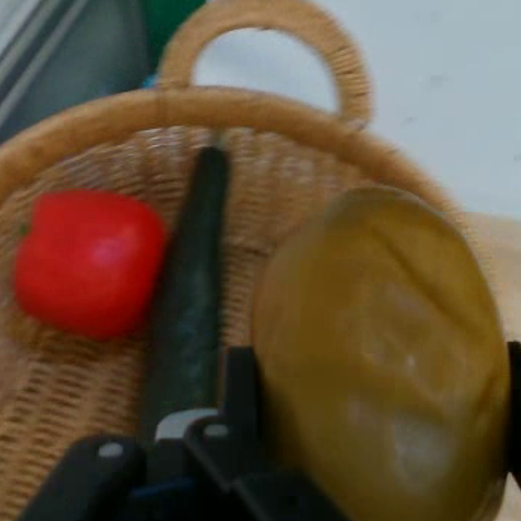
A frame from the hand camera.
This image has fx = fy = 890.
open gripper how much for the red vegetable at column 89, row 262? 6.4 centimeters
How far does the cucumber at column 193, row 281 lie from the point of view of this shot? About 40.4 centimeters.
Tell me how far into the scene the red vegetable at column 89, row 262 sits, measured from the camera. Maybe 39.7 centimeters.
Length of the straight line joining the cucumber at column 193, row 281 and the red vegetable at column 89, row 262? Roughly 4.7 centimeters in a straight line.
